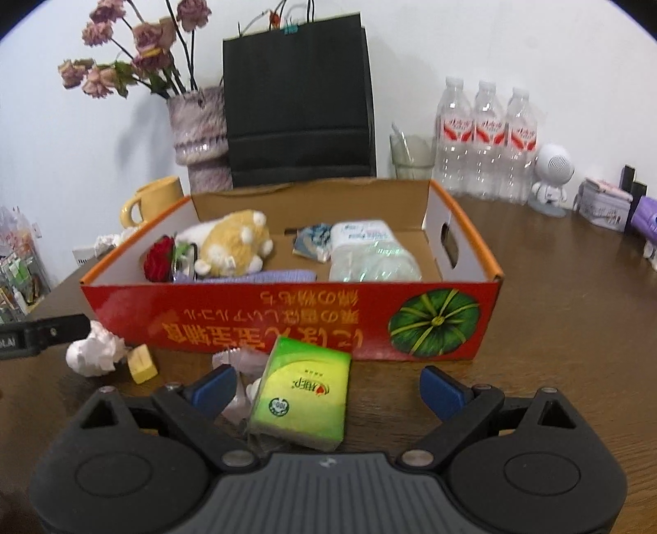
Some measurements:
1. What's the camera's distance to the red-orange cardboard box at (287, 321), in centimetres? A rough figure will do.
~20 cm
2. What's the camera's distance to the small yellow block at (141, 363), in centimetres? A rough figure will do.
~21 cm
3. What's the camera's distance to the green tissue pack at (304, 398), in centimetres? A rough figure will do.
~16 cm
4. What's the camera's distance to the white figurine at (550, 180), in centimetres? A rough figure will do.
~43 cm
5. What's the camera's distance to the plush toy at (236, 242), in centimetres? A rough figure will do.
~27 cm
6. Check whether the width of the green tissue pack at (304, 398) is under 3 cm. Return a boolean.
False
